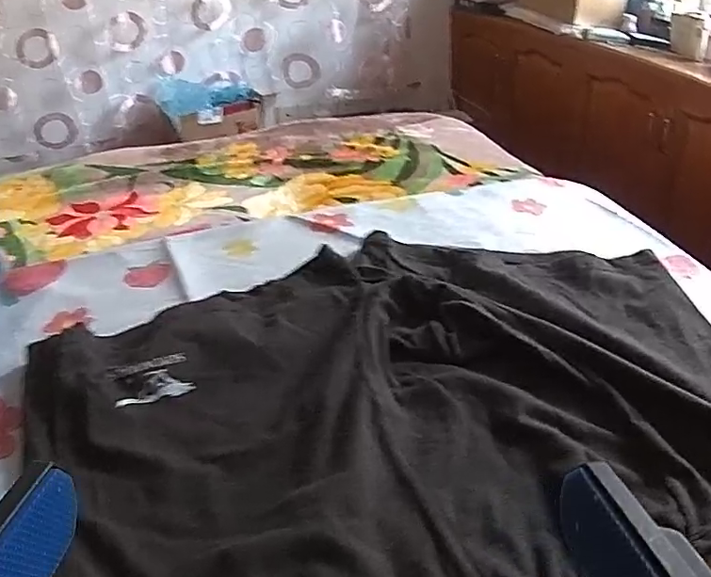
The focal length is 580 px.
The black shorts @ (387, 459) is how far from the camera?
Options: 7.2 centimetres | 17.1 centimetres | 26.4 centimetres | 11.1 centimetres
26.4 centimetres
Looking at this photo, what's the depth of the spot at (173, 422)?
Options: 28.3 centimetres | 16.6 centimetres | 9.7 centimetres
28.3 centimetres
How much depth separates the spot at (552, 224) from the spot at (32, 225)?
Options: 61.6 centimetres | 100.3 centimetres
61.6 centimetres
If you measured straight from the black shorts @ (387, 459) to the spot at (551, 456) with a ruler, what would you get?
Options: 15.1 centimetres | 8.0 centimetres
8.0 centimetres
what is distance of the spot at (551, 456) to the camera
Options: 14.8 centimetres | 26.3 centimetres
26.3 centimetres
What distance separates the spot at (183, 70) from the camera?
Options: 933.2 centimetres | 201.9 centimetres | 434.1 centimetres
201.9 centimetres
